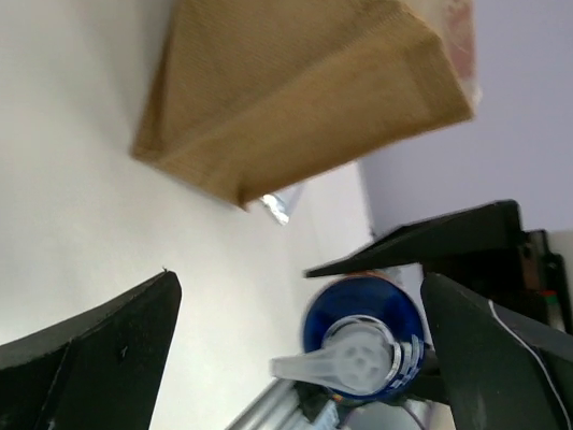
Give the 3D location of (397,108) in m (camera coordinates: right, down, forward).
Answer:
(0.090, -0.087, 0.338)

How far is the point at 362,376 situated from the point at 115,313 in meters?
0.111

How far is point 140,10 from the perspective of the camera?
402 mm

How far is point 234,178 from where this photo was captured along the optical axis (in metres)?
0.425

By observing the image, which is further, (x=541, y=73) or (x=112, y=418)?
(x=541, y=73)

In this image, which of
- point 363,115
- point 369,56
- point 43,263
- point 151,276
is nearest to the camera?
point 369,56

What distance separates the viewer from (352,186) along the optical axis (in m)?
0.724

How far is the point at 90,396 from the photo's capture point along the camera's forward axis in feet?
0.290

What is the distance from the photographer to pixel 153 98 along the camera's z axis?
398mm

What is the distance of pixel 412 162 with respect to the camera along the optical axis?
79.5cm

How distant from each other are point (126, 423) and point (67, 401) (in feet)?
0.099

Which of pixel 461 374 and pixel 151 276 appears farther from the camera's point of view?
pixel 151 276

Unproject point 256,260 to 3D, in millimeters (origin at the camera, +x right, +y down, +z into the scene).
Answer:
(-35, 55, 501)

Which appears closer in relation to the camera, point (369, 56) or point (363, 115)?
point (369, 56)

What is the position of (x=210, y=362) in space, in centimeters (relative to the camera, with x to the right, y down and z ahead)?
(-7.8, 15.1, 42.7)

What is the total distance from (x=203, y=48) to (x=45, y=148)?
0.141 metres

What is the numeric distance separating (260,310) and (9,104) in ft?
1.044

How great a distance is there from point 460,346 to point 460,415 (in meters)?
0.019

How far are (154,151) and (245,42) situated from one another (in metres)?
0.131

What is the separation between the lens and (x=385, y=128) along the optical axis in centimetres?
35.8

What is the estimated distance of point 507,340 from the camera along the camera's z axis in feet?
0.281

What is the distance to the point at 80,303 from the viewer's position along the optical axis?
0.328 meters

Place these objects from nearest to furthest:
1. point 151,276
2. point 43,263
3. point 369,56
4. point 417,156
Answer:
point 369,56, point 43,263, point 151,276, point 417,156
